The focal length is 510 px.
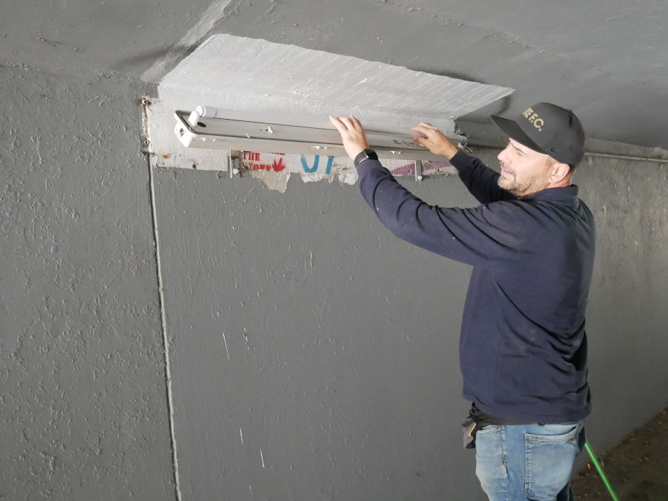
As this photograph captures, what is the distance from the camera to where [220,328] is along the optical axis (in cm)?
149

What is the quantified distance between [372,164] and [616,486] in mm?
2633

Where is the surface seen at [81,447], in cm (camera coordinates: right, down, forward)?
(-61, 48, 126)

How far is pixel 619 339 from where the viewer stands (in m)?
3.07

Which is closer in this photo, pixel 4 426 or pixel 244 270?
pixel 4 426

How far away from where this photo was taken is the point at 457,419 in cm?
216

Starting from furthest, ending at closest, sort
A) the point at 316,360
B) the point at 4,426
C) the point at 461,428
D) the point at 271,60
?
the point at 461,428
the point at 316,360
the point at 271,60
the point at 4,426

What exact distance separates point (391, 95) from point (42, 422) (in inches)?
54.6

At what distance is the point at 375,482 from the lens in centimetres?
185

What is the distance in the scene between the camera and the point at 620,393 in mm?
3134

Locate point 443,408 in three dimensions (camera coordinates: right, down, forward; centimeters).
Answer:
(46, 66, 210)

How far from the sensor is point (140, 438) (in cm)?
135

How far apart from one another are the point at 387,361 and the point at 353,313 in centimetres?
26

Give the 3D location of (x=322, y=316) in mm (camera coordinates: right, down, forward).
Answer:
(-37, 224, 1719)

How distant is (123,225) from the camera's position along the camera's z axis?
4.35 feet

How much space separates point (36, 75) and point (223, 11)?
47 cm

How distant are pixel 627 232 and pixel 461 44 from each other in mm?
2251

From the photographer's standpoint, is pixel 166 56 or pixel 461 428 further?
pixel 461 428

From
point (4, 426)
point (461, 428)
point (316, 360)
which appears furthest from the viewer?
point (461, 428)

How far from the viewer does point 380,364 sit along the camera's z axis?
189cm

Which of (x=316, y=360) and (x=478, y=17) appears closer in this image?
(x=478, y=17)

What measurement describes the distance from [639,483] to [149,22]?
3.30 meters

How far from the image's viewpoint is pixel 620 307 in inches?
121
